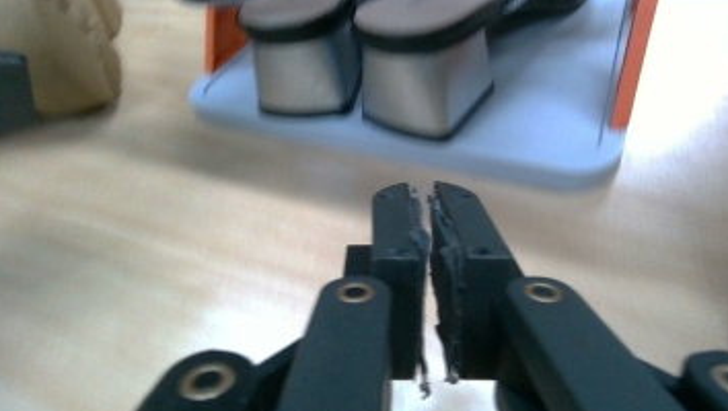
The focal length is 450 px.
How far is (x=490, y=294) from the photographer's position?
0.074 m

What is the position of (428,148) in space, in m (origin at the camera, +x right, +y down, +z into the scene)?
(0.030, -0.026, 0.204)

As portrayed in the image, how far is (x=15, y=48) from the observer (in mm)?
243

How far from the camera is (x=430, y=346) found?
0.150m

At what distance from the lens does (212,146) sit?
25.1 centimetres

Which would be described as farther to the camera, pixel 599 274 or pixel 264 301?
pixel 264 301

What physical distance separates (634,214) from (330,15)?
152 millimetres

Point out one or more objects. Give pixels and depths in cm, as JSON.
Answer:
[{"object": "sandals", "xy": [402, 54], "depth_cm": 17.7}]

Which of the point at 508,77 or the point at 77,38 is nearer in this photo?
the point at 508,77

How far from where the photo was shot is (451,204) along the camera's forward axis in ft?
0.298

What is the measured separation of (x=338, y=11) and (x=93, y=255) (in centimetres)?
15.9

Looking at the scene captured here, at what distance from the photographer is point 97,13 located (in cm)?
30.8

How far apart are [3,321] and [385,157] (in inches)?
7.10

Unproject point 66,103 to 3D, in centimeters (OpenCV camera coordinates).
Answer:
(-18.1, -6.2, 27.8)

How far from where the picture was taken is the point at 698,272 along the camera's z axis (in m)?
0.150

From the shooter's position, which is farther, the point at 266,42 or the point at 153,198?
the point at 153,198

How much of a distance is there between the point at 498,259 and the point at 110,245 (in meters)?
0.200

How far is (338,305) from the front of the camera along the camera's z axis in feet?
0.216
